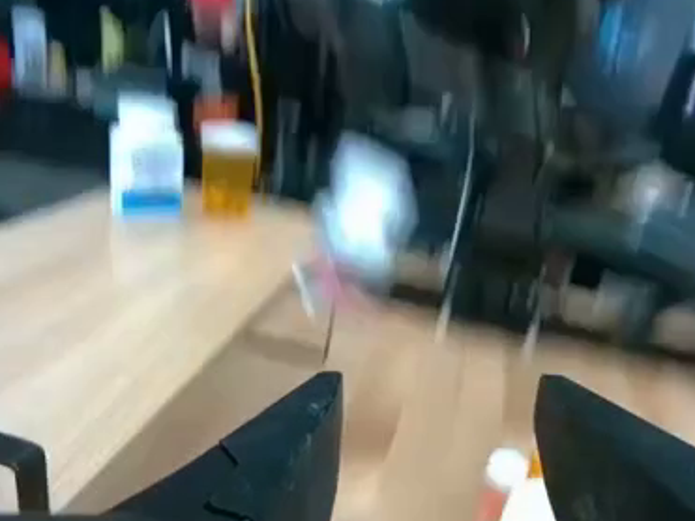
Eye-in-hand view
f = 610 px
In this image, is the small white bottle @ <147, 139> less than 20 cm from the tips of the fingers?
no
